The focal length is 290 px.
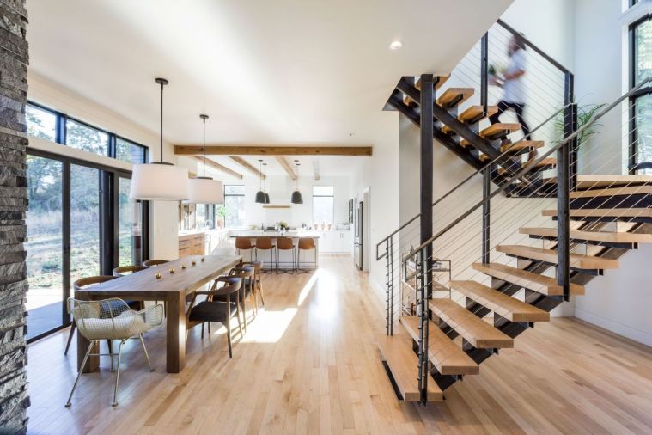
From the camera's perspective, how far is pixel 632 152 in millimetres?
3584

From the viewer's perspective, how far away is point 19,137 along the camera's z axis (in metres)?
1.29

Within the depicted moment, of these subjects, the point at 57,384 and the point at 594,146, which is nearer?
the point at 57,384

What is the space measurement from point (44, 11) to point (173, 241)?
14.9 feet

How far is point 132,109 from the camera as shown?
4188 millimetres

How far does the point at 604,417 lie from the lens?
2094 mm

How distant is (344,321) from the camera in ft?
12.9

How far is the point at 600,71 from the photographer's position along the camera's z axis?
3.82 metres

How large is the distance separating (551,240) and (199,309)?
3.55 m

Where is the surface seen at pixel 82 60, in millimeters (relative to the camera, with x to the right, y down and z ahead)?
(-2350, -1516, 2838)

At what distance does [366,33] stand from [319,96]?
1.33 meters

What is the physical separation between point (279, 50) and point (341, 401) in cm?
296

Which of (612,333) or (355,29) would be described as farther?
(612,333)

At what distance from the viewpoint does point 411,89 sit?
324cm

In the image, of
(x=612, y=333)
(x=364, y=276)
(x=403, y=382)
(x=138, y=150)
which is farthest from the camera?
(x=364, y=276)

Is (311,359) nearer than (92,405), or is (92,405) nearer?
(92,405)

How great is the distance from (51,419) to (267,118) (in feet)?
12.7

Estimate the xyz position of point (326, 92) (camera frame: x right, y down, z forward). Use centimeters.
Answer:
(1, -147, 345)

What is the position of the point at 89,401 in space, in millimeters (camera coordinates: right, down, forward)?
(-1808, 1410, 2246)

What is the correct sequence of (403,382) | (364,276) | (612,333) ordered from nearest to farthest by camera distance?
(403,382) → (612,333) → (364,276)

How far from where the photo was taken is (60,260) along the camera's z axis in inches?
145

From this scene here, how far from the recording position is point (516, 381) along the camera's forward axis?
2.54 meters

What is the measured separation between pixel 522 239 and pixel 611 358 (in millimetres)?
1568
